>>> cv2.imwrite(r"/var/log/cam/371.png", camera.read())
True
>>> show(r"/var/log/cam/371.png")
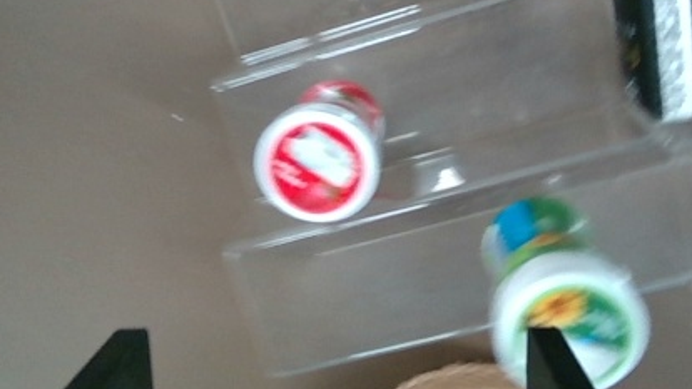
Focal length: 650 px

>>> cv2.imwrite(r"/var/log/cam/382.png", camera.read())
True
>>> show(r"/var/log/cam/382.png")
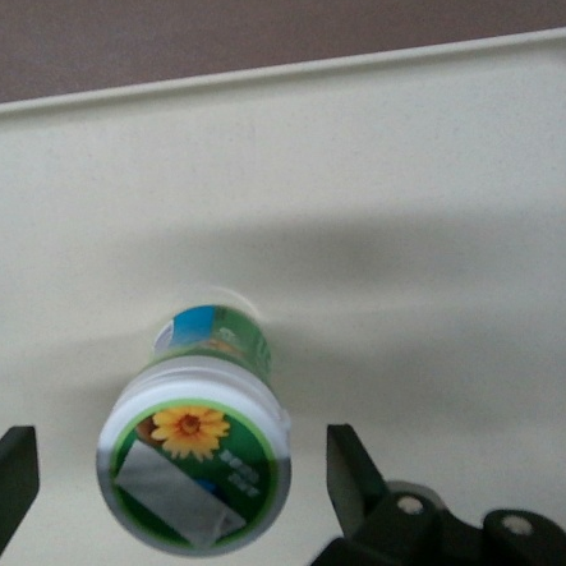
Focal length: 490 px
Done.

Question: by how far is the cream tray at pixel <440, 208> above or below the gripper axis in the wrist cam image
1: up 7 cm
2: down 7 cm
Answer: 1

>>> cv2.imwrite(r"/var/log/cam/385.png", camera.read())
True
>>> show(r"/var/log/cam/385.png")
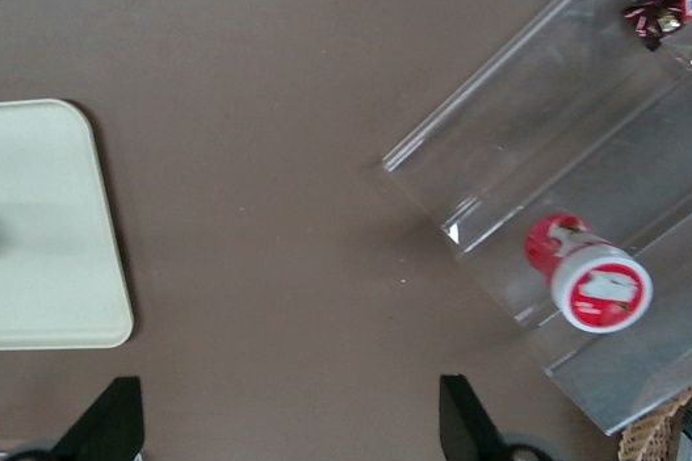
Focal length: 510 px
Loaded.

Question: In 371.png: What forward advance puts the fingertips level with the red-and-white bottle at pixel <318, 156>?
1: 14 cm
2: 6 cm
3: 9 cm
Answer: 1

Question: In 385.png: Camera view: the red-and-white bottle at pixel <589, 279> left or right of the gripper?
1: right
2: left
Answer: 1

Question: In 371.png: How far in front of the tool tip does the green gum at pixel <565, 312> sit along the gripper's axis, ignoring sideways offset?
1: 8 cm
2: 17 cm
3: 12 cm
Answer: 1

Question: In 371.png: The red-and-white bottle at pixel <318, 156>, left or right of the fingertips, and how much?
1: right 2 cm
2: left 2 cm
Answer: 2

